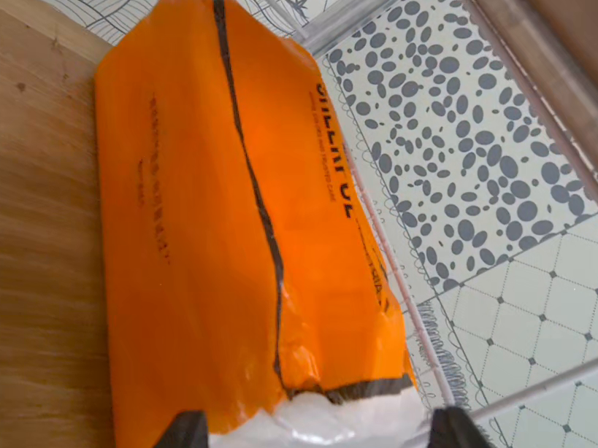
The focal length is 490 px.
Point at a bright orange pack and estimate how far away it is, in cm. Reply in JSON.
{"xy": [233, 203], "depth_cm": 13.8}
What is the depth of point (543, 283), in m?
0.486
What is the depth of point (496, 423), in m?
0.481
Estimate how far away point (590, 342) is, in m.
0.459
